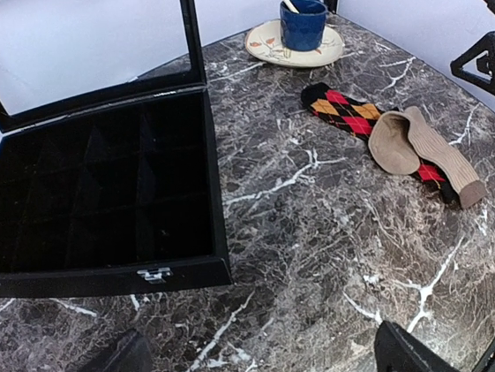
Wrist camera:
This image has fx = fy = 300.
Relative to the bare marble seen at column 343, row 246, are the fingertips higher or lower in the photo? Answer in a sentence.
The fingertips are lower in the photo.
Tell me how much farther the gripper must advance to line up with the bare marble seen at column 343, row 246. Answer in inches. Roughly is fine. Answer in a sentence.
Looking down the gripper's axis, the fingertips are behind the bare marble seen at column 343, row 246 by 9in.
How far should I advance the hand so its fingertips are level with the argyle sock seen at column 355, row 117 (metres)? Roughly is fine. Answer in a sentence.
Counting only the direction the gripper points, the argyle sock seen at column 355, row 117 is ahead of the jaw tips by 0.39m.
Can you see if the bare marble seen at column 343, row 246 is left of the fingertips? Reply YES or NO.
NO
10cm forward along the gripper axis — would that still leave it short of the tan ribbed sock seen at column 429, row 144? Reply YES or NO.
YES
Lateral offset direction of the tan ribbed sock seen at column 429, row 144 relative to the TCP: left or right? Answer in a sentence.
The tan ribbed sock seen at column 429, row 144 is positioned to the gripper's right.
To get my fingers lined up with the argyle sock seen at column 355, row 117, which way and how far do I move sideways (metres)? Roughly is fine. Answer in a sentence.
For the fingers to line up with the argyle sock seen at column 355, row 117, the hand should shift 0.15m right.
